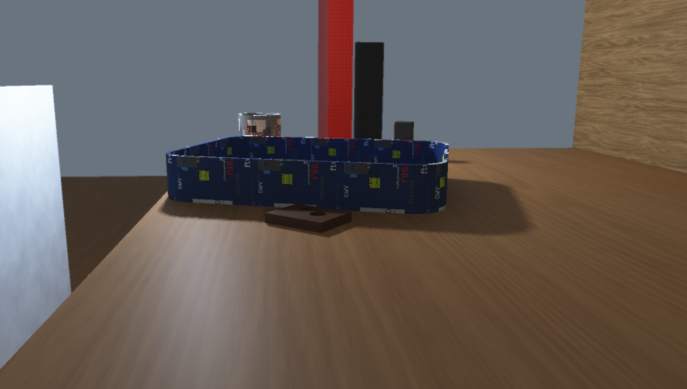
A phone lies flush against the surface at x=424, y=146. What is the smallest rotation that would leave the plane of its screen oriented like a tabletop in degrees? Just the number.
90
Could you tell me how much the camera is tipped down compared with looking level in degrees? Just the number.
12
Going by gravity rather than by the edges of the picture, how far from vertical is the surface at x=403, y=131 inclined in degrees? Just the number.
0
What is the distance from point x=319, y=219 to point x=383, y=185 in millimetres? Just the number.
111
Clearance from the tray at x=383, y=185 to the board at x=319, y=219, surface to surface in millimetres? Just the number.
23
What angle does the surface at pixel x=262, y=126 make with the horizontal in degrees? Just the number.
89
